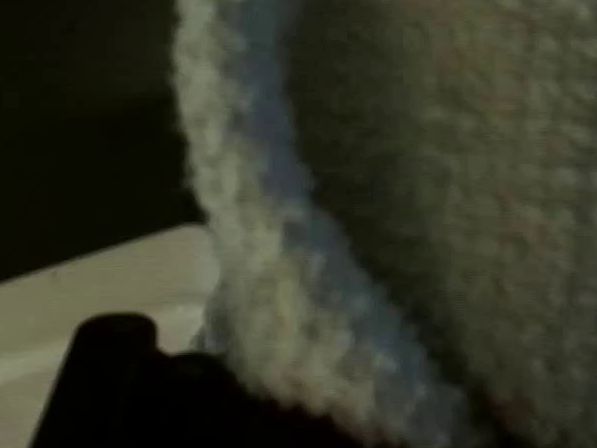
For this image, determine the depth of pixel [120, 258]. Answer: 39.0 centimetres
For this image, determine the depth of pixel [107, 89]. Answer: 35.1 centimetres
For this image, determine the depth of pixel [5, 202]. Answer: 38.3 centimetres
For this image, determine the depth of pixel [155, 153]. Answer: 37.7 centimetres
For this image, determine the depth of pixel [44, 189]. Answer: 38.1 centimetres
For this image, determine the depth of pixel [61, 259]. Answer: 40.9 centimetres
